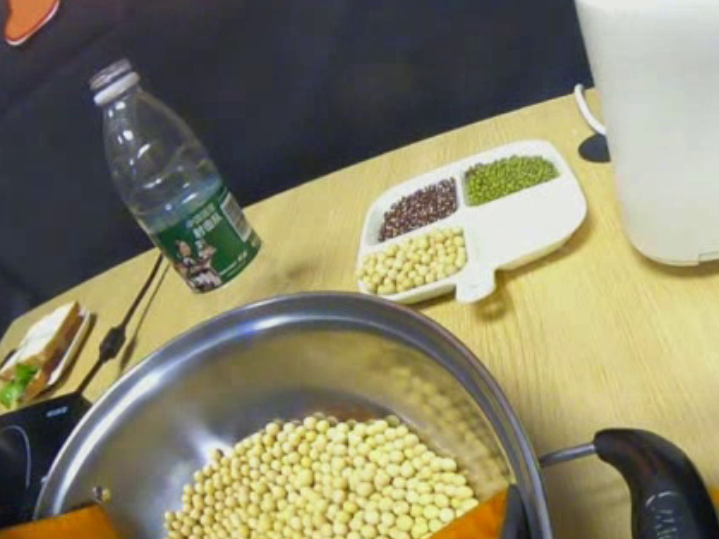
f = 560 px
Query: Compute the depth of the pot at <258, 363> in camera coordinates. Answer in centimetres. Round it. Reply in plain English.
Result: The range from the camera to the pot at <258, 363> is 27 centimetres.
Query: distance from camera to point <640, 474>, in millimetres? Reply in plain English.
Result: The camera is separated from point <640, 474> by 112 millimetres.
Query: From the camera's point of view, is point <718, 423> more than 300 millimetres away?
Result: nope
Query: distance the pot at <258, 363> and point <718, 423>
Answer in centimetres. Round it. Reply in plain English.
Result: The pot at <258, 363> and point <718, 423> sit about 21 centimetres from each other.
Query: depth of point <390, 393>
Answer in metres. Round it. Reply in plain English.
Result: The distance from the camera to point <390, 393> is 0.24 metres.
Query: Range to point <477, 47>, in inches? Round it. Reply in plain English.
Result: From the lens, point <477, 47> is about 20 inches away.
